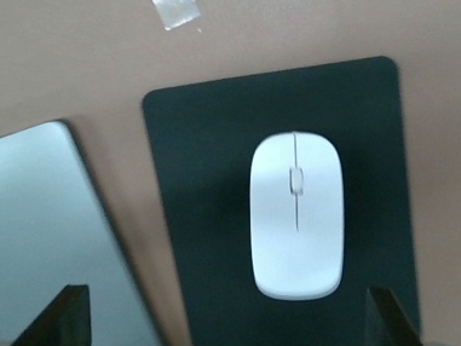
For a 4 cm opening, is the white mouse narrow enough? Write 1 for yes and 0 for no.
0
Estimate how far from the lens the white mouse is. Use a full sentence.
The depth of the white mouse is 29.9 cm.
